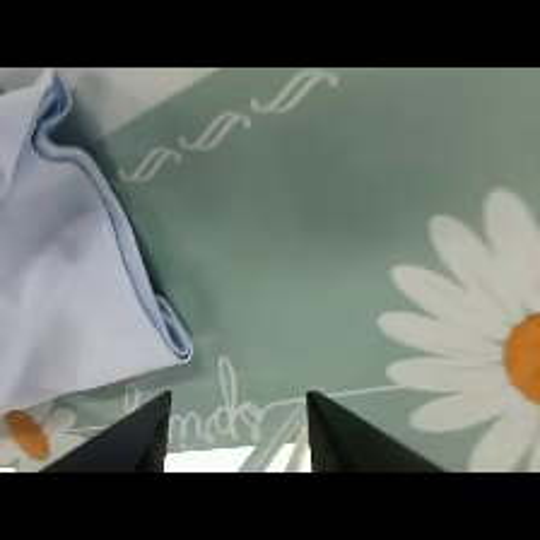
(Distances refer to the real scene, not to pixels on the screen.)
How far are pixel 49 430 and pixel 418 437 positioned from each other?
9.24 inches

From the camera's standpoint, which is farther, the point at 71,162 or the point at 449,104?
the point at 71,162

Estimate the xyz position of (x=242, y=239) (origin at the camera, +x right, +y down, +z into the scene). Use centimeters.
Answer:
(0.3, -2.5, 22.8)

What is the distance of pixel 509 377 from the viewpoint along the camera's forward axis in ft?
0.633

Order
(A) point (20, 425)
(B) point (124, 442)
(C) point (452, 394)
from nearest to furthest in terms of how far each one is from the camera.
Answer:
(B) point (124, 442) < (C) point (452, 394) < (A) point (20, 425)

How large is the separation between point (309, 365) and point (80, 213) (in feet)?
0.415

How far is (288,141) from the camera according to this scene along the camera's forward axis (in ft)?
0.665

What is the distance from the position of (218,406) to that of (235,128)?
0.134m

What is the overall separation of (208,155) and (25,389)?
0.198 meters

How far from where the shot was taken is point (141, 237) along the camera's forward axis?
10.01 inches

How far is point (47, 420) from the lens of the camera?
35.1 cm

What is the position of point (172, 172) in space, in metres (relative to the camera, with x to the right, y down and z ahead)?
(-0.026, -0.054, 0.232)

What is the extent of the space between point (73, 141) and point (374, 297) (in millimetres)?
150

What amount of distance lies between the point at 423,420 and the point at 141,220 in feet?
0.482

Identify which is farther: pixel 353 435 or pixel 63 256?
pixel 63 256

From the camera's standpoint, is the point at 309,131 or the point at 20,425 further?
the point at 20,425

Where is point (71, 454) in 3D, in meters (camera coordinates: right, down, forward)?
(-0.041, 0.039, 0.140)

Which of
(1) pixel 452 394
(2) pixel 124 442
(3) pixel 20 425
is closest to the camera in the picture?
(2) pixel 124 442

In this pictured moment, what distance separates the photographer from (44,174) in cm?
25.8

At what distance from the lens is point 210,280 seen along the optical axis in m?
0.245

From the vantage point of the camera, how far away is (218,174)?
0.222m

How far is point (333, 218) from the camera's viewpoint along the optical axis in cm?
20.5

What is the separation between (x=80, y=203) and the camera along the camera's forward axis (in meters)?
0.256
